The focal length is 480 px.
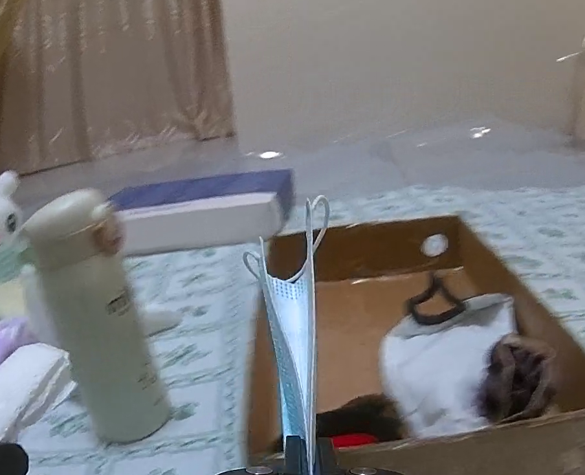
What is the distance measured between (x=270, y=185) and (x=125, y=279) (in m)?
0.481

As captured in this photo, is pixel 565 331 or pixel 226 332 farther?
pixel 226 332

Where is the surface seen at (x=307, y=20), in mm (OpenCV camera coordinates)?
(40, -687, 1418)

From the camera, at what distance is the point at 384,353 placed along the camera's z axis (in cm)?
38.2

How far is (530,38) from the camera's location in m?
1.454

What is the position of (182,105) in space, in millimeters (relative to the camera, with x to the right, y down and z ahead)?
(-503, -625, 2171)

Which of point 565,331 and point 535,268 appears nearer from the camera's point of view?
point 565,331

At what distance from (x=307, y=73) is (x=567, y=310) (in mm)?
1211

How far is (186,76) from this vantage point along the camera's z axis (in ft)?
6.890

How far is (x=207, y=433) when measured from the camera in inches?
12.88

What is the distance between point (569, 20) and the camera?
142.5cm

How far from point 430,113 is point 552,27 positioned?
0.593 meters

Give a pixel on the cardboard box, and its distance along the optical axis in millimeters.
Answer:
(554, 472), 220 millimeters

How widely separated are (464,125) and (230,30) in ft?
2.569

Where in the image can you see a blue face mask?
(299,352)

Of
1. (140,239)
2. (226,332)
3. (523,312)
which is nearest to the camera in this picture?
(523,312)

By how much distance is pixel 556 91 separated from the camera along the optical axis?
4.974 ft

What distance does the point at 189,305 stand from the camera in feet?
1.750

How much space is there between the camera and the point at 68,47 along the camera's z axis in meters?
2.026
